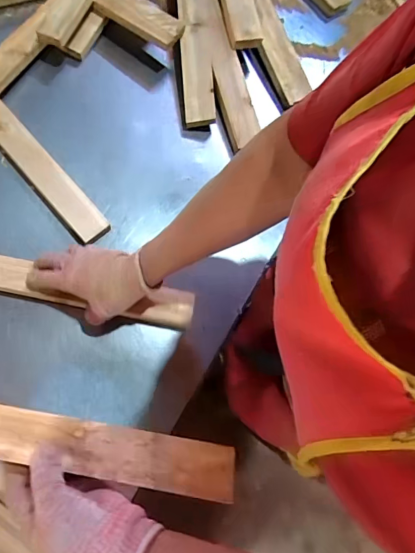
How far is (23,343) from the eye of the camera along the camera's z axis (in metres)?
0.545

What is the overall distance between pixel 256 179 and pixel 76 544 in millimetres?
362

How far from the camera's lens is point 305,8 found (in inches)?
32.81

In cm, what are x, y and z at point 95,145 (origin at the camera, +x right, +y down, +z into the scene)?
(-20.0, -22.6, 64.7)

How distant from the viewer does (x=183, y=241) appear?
43.2 centimetres

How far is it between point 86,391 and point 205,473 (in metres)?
0.237

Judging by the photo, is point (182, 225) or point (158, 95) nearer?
point (182, 225)

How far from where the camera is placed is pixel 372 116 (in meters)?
0.252

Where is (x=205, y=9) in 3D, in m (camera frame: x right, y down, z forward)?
(-0.016, -0.485, 0.731)

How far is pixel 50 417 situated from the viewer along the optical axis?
0.359 m

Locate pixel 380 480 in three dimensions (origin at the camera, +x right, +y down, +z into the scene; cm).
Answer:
(8.3, 10.4, 21.5)

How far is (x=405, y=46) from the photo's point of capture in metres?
0.261

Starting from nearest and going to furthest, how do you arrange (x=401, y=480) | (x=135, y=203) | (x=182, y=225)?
(x=401, y=480), (x=182, y=225), (x=135, y=203)

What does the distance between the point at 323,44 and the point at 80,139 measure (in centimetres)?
50.3

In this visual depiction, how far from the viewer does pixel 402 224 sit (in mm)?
229

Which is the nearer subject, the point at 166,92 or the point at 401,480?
the point at 401,480

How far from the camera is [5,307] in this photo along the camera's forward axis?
1.753 feet

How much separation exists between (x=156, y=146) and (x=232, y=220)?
319 millimetres

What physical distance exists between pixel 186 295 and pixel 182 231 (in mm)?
166

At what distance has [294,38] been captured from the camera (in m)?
0.807

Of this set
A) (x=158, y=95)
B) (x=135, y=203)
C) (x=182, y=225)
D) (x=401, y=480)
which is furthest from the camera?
(x=158, y=95)

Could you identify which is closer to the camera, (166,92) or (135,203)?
(135,203)

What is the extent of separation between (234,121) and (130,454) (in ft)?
1.890
